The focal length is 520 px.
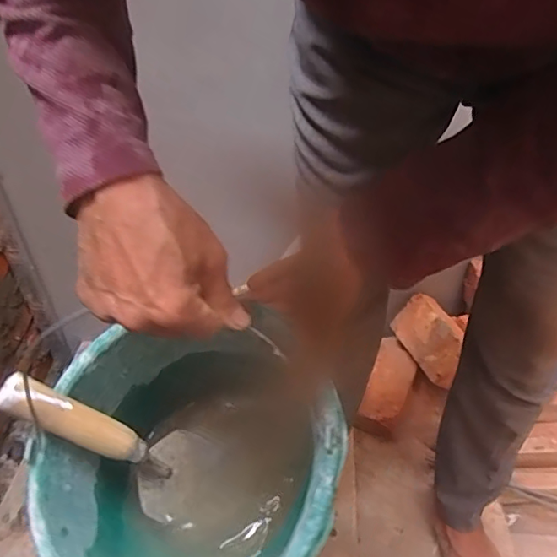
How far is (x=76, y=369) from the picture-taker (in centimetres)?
48.5

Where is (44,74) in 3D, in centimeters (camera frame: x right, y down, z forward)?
(-13.8, -12.0, 32.4)

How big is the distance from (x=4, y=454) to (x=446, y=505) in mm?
772

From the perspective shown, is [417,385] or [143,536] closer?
[143,536]

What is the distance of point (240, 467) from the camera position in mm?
541

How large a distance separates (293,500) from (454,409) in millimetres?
314

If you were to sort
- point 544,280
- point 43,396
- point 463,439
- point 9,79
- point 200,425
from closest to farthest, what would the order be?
point 43,396
point 544,280
point 200,425
point 463,439
point 9,79

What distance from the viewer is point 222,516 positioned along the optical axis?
0.501 m

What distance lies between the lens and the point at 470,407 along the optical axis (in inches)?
25.26

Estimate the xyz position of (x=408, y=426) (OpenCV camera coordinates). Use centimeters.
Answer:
(24.2, 27.7, 94.5)

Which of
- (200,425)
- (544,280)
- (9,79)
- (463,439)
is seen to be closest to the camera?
(544,280)

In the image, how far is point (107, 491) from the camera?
513 mm

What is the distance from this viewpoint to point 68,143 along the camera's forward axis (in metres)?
0.318

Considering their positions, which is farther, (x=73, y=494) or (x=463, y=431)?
(x=463, y=431)

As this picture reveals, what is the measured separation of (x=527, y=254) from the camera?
0.495 metres

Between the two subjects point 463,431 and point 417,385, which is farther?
point 417,385

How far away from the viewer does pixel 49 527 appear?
0.432m

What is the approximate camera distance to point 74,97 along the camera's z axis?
0.314 meters

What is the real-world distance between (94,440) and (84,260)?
0.696 ft

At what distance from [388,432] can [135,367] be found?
1.740 feet

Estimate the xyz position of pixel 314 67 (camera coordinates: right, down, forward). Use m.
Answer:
(0.037, -0.206, 0.522)

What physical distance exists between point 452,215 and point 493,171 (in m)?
0.043

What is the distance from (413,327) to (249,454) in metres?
0.566
